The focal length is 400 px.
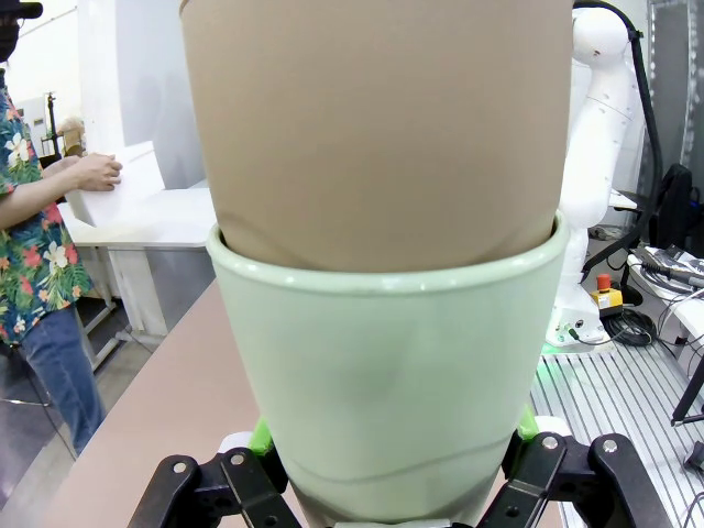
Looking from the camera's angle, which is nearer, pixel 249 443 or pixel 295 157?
pixel 295 157

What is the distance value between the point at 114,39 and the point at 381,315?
6.762ft

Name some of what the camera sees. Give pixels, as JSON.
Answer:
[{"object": "basket", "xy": [127, 187]}]

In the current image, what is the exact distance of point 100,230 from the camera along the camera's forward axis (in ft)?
4.045

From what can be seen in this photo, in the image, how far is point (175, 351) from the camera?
626mm

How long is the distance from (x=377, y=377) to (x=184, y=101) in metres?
2.490

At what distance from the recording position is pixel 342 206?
6.0 cm

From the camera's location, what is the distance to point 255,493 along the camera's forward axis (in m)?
0.083

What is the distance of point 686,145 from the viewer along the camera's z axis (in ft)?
8.175

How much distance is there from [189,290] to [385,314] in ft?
8.289

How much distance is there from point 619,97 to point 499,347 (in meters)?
0.749

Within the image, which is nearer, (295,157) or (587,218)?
(295,157)

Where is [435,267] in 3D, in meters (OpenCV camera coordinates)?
(0.013, -0.001, 0.064)

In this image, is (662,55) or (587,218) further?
(662,55)

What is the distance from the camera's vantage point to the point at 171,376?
0.566 meters

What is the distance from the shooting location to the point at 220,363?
59.9 centimetres

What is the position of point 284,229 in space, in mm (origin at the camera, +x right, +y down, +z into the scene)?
(-11, -7, 64)

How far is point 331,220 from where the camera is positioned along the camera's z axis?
6.2 centimetres
